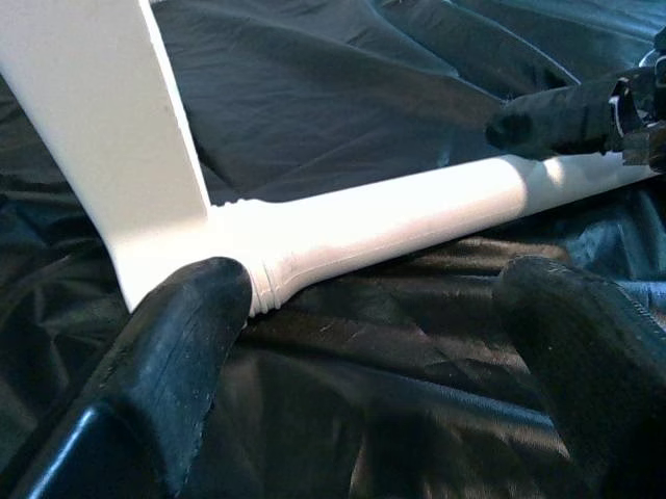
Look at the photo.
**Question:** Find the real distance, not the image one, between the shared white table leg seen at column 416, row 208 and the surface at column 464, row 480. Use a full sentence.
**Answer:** The surface at column 464, row 480 lies at a distance from the shared white table leg seen at column 416, row 208 of about 4.1 inches.

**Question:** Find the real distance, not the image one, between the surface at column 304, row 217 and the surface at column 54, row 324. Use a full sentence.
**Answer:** The surface at column 54, row 324 lies at a distance from the surface at column 304, row 217 of about 4.5 inches.

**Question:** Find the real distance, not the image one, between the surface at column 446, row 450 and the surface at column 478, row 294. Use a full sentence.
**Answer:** The surface at column 478, row 294 lies at a distance from the surface at column 446, row 450 of about 2.7 inches.

